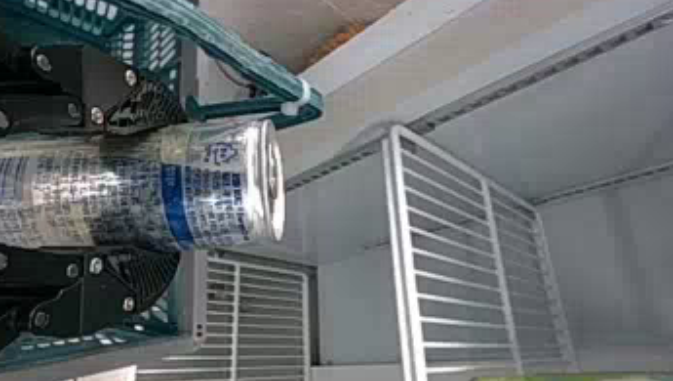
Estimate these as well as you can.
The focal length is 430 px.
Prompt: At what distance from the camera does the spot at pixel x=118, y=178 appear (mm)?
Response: 139 millimeters

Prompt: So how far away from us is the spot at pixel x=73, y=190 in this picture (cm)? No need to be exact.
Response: 14 centimeters

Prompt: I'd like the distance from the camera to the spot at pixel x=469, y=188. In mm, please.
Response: 444 millimeters

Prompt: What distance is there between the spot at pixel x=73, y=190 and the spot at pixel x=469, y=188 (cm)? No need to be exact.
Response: 38 centimeters

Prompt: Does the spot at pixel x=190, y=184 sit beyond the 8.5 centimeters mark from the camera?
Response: Yes

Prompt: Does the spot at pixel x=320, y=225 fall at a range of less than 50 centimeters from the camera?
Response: No

